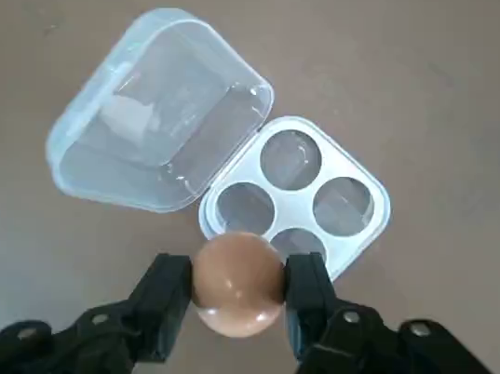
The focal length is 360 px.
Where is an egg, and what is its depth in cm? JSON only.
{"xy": [237, 295], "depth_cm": 12.5}
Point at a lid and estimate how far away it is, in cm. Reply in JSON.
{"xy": [171, 103], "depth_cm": 20.8}
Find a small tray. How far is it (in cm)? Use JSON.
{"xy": [161, 129], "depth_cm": 21.7}
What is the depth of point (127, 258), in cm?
28.0
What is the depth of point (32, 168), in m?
0.279
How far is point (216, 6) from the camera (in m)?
0.260
